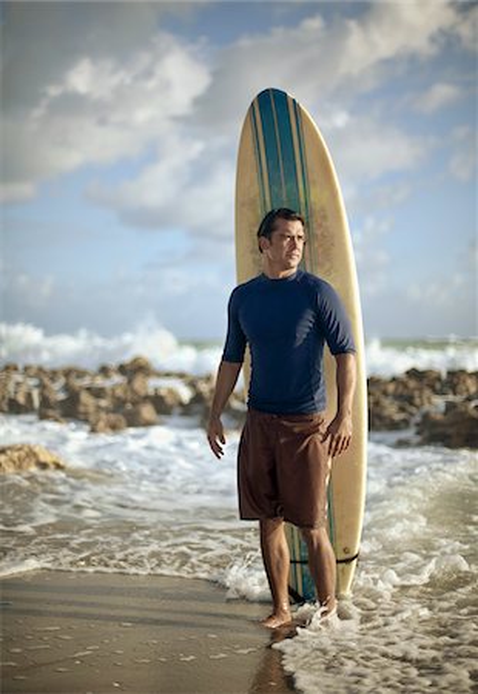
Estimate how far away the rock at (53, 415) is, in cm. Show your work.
Edge pixels: (37, 415), (64, 419)
Physical span ≈ 35.9 cm
Apparent span = √((64 − 37)² + (419 − 415)²) = 27 px
Focal length ≈ 760 px
Depth = focal length × physical span / apparent span = 760 × 35.9 / 27 = 1010.5 cm
